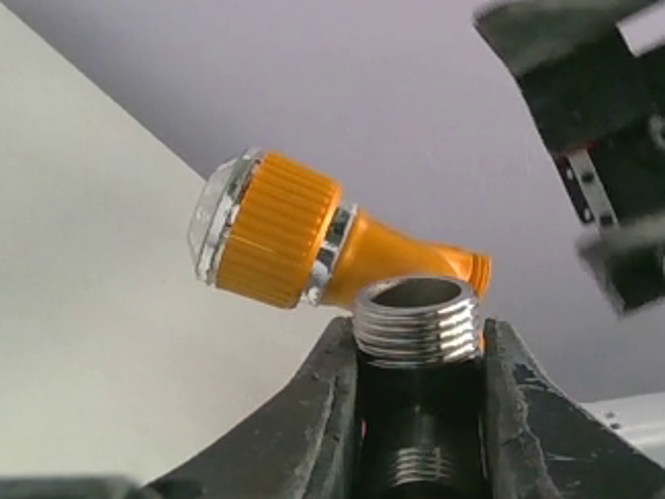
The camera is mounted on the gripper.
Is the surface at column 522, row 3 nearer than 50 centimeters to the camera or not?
yes
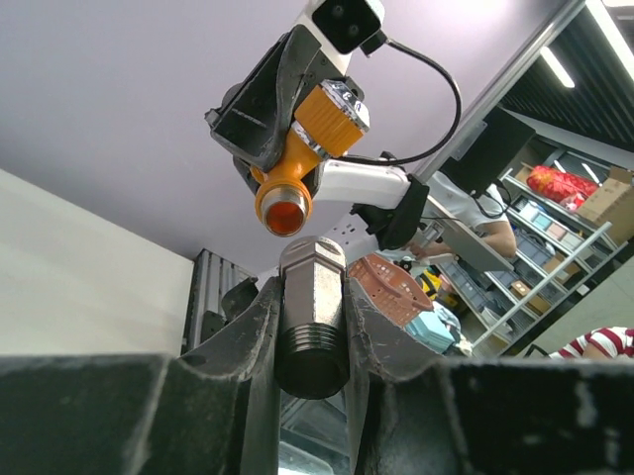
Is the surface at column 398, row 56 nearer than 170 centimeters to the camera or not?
yes
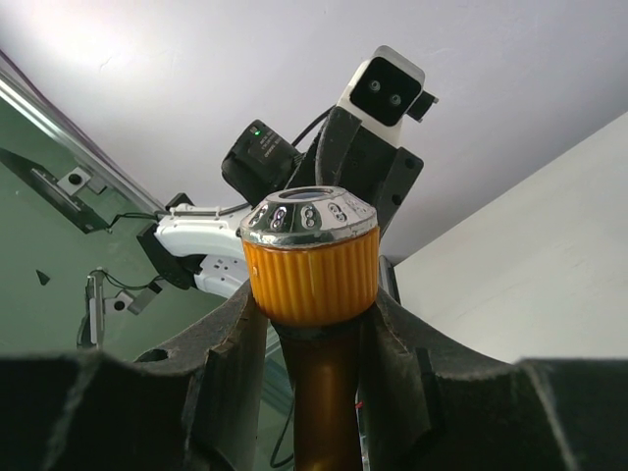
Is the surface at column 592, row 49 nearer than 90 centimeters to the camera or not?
yes
